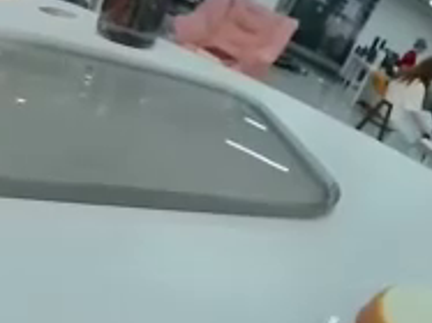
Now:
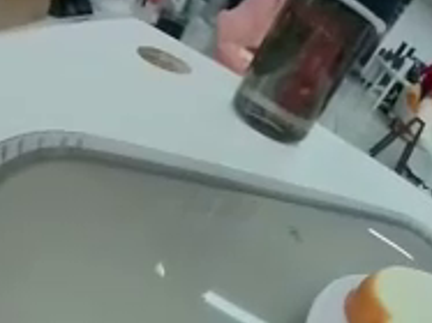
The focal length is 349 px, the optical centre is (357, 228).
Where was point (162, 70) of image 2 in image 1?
[60, 18]
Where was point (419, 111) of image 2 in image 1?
[386, 94]
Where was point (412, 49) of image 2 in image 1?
[384, 41]
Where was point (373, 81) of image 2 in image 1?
[351, 79]
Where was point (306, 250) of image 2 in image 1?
[94, 72]
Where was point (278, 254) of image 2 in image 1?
[69, 69]
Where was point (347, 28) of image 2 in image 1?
out of view
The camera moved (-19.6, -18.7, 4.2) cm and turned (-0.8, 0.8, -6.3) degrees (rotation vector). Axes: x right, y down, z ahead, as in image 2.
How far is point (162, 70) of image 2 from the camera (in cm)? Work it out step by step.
In image 1: (60, 18)
Lens distortion: too large to triangulate
Depth by eye ≈ 29.3 cm
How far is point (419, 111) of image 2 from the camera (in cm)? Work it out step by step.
In image 1: (386, 94)
Lens distortion: too large to triangulate
Depth by eye ≈ 301.7 cm
